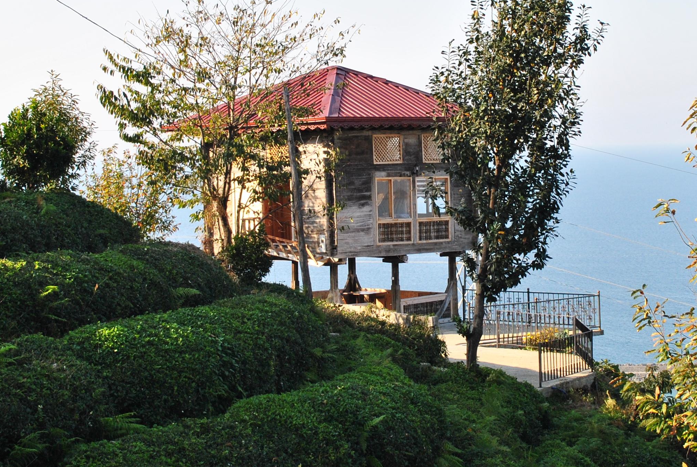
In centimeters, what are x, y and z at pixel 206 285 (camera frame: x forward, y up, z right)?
(1643, -92, -255)

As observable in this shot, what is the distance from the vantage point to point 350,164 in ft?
87.5

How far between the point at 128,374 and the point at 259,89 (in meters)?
15.7

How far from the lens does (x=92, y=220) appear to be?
17.4m

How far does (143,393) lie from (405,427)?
3.58 meters

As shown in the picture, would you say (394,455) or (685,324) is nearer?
(685,324)

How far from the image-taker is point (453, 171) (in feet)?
89.6

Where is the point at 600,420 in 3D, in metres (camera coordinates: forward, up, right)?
(20.02, -4.21, 5.70)

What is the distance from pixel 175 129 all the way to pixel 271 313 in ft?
38.6

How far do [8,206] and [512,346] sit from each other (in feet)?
54.4

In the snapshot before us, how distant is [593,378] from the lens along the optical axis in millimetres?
25298

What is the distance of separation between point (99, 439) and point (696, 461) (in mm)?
12688

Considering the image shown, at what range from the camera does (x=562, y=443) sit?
17698 mm

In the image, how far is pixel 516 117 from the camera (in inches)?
757

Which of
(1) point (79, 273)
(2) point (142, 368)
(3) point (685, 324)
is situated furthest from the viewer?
(1) point (79, 273)

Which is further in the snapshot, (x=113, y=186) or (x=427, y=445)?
(x=113, y=186)

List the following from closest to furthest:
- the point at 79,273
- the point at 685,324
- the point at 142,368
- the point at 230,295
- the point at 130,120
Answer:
the point at 685,324
the point at 142,368
the point at 79,273
the point at 230,295
the point at 130,120

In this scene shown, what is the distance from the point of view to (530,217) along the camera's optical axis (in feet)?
65.3

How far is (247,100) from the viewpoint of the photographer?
83.0 feet

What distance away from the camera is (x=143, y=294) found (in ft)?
46.5

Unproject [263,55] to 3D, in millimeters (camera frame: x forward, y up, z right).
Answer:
(25233, 5094, -2434)

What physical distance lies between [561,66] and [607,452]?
26.7 feet

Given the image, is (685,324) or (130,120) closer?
(685,324)
